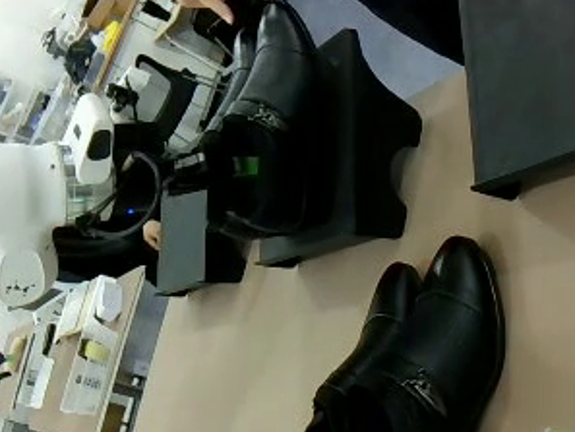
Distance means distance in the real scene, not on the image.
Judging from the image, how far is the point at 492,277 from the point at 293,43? Roughly 360 millimetres in a straight line.
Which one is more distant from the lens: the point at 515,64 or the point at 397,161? The point at 397,161 is farther.
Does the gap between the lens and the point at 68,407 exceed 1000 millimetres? yes
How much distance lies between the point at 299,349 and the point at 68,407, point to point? approx 1592 millimetres
